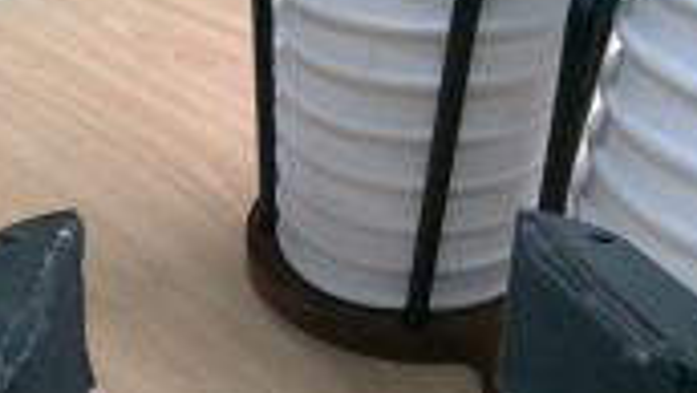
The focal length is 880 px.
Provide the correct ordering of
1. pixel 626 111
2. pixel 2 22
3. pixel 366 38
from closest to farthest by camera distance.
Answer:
1. pixel 626 111
2. pixel 366 38
3. pixel 2 22

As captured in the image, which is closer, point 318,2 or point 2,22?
point 318,2

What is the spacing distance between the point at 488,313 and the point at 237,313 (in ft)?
0.255

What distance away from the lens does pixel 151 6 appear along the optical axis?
49.4 cm

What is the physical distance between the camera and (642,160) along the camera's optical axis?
18.9 centimetres

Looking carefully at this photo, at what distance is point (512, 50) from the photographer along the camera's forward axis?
22.4 centimetres

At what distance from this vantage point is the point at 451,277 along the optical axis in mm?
261

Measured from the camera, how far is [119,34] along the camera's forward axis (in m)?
0.461

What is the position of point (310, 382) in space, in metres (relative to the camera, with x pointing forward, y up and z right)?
(0.259, -0.055, -0.012)

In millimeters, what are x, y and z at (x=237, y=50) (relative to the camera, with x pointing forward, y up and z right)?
(446, 74, -58)

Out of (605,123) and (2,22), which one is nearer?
(605,123)

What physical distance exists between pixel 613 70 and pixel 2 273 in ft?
0.489

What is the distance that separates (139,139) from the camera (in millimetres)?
369

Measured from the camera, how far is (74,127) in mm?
376

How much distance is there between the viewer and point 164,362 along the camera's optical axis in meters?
0.261

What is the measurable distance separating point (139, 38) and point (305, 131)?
235 millimetres

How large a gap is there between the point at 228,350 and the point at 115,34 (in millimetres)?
251

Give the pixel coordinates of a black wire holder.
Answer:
(459, 46)
